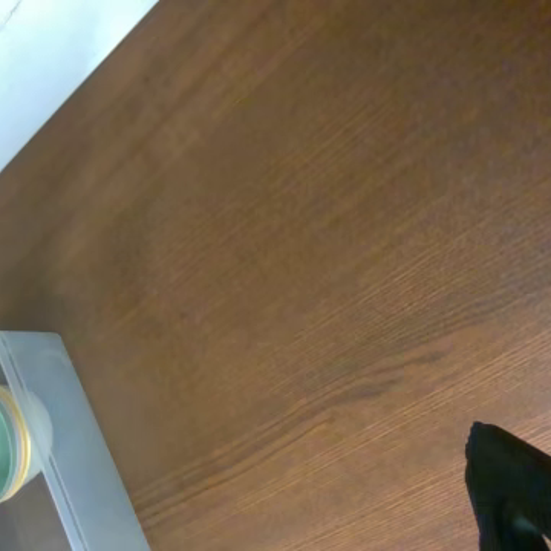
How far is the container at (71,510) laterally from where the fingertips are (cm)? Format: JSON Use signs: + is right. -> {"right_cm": -11.2}
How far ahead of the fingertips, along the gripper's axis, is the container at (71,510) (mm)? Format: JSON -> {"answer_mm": 220}
